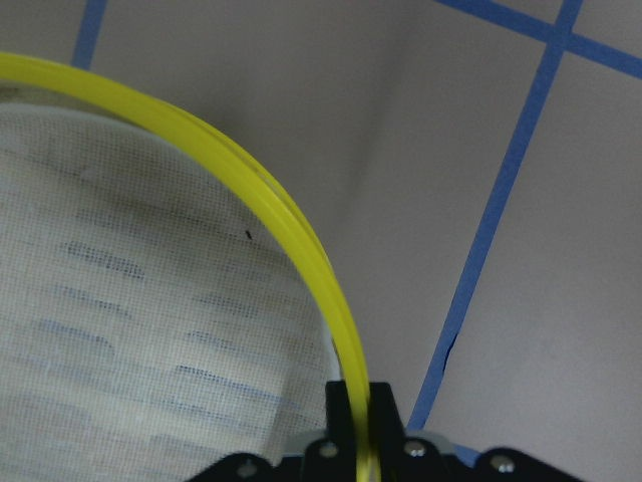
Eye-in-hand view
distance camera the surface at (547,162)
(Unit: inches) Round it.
10 inches

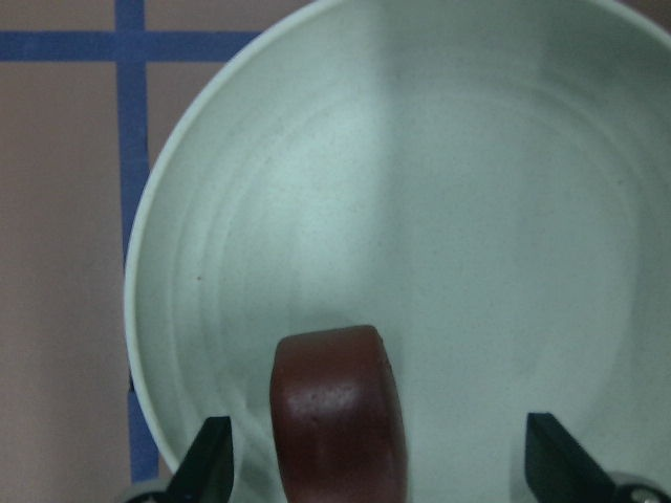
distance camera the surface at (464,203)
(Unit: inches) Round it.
6 inches

